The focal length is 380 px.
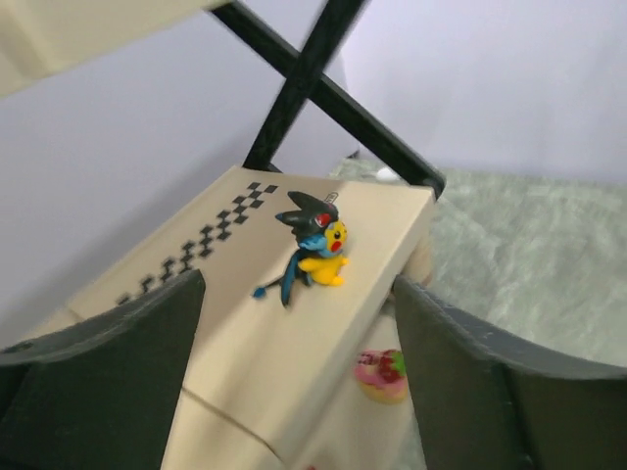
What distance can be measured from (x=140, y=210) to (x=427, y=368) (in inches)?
19.81

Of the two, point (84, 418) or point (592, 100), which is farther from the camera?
point (592, 100)

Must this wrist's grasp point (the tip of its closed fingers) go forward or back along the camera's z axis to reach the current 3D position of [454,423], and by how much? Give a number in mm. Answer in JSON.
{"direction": "back", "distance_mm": 62}

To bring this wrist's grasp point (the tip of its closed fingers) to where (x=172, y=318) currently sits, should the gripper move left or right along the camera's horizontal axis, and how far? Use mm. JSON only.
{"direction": "left", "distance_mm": 38}

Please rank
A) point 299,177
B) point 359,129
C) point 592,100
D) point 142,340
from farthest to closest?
point 592,100 > point 299,177 > point 359,129 > point 142,340

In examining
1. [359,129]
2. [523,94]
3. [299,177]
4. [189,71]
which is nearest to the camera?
[359,129]

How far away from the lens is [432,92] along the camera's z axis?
28.23 inches

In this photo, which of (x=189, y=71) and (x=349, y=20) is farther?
(x=189, y=71)

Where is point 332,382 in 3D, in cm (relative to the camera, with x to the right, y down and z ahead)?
(1.2, 8.6, 22.8)

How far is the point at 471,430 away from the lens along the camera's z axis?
0.078 m

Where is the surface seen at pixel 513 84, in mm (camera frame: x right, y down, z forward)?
(335, -254, 631)

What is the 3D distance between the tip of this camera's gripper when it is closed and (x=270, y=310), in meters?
0.122

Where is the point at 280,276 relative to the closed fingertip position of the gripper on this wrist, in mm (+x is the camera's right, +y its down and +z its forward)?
(-17, 11, 134)

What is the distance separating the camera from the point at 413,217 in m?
0.298

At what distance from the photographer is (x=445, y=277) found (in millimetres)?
542

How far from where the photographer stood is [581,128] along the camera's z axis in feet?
2.028

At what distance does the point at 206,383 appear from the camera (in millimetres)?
233

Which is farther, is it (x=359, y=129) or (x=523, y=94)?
(x=523, y=94)

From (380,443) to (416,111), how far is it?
0.612m

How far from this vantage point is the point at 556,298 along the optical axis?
0.473 m

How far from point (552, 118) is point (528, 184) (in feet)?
0.370

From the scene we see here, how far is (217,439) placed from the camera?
0.203 metres

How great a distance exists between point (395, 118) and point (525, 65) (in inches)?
10.12

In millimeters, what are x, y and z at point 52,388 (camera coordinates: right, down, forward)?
(-45, 26, 66)

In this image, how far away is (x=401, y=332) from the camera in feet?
0.456

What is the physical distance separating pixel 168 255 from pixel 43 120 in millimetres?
220

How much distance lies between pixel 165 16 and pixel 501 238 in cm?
57.2
